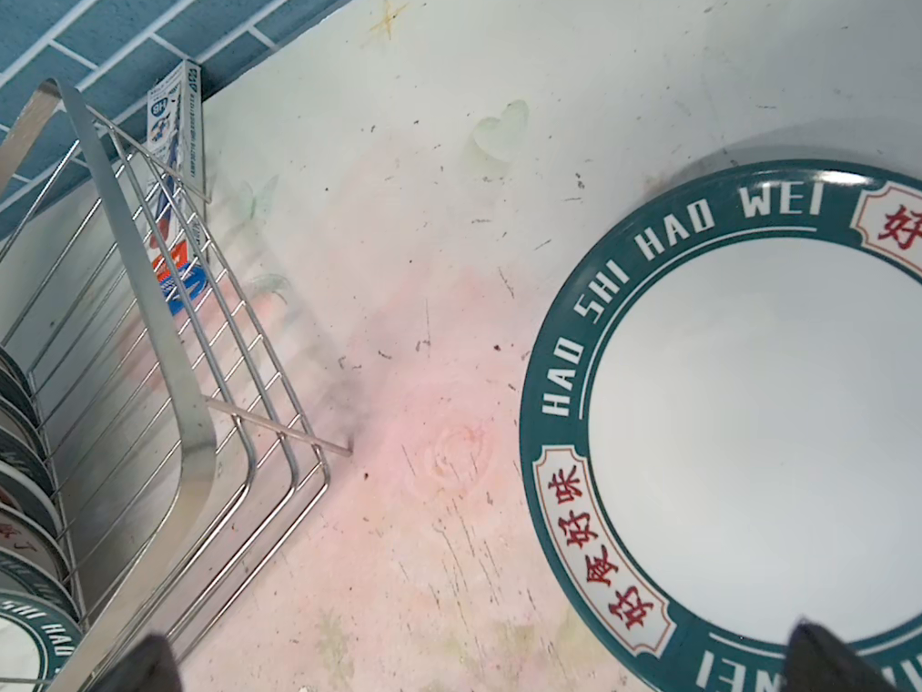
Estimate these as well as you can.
[request] How far must I push the gripper forward so the fingertips line up with the plate at (825,415)? A rough figure will do.
[reply] about 0.12 m
[request] How far should the hand move laterally to line up with the plate at (825,415)? A rough figure will do.
[reply] right by 0.13 m
